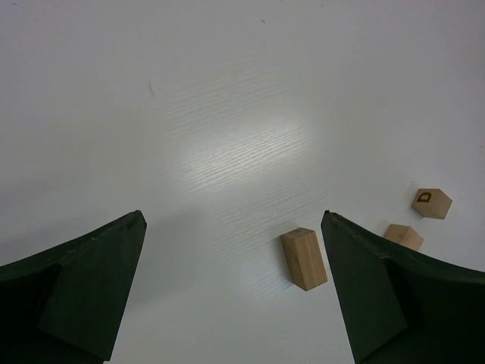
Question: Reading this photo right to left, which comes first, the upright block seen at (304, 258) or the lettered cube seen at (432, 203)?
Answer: the lettered cube

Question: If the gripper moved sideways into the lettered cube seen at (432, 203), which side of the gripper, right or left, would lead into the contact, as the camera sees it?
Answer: right

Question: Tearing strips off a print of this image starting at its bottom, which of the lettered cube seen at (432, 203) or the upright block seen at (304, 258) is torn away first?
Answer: the upright block

